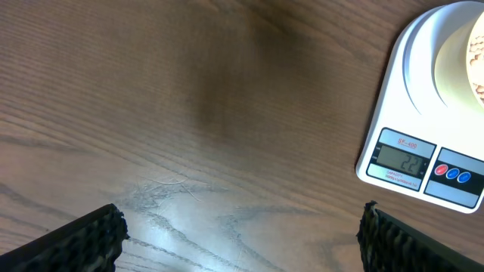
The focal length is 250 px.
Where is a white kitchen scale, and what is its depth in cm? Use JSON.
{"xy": [422, 157], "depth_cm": 26.6}
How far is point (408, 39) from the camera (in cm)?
26.1
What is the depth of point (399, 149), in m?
0.263
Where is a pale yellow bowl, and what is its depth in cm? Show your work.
Location: (461, 98)
Edges: (459, 29), (459, 111)
Size in the image = 111 − 29 = 82 px
Real size ≈ 7.9 cm
Depth = focal length × real size ÷ size in the image = 250 × 7.9 ÷ 82 = 24.1 cm
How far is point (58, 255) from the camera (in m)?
0.064
